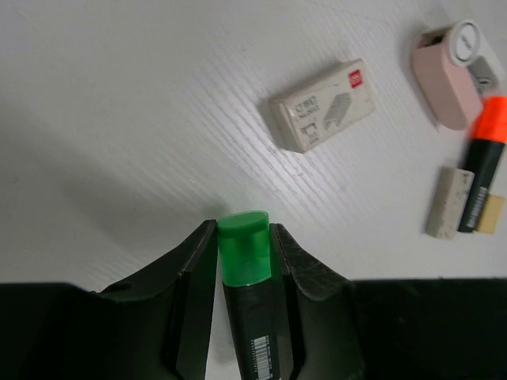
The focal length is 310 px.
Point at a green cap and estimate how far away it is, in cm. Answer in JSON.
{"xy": [244, 250], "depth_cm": 14.2}
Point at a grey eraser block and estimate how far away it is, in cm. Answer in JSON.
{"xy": [449, 202], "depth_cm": 22.7}
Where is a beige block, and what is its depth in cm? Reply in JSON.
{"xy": [492, 214], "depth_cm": 24.9}
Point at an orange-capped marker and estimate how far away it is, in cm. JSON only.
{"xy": [485, 158], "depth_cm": 22.9}
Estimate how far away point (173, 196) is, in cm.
15.7
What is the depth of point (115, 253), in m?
0.15
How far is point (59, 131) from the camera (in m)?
0.13
